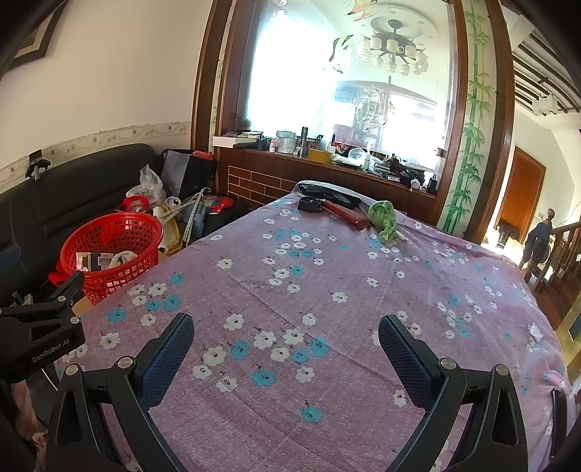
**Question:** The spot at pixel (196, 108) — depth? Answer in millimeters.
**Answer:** Somewhere near 1176 mm.

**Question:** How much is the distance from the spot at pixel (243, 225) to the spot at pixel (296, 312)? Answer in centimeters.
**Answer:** Around 24.7 cm, point to point.

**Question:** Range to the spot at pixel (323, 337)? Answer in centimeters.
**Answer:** Estimated at 24.8 cm.

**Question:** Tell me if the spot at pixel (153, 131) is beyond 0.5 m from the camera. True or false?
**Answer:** True.

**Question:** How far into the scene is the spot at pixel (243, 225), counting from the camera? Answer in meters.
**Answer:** 0.460 m or so.

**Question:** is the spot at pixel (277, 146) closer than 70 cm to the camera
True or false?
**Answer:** False.

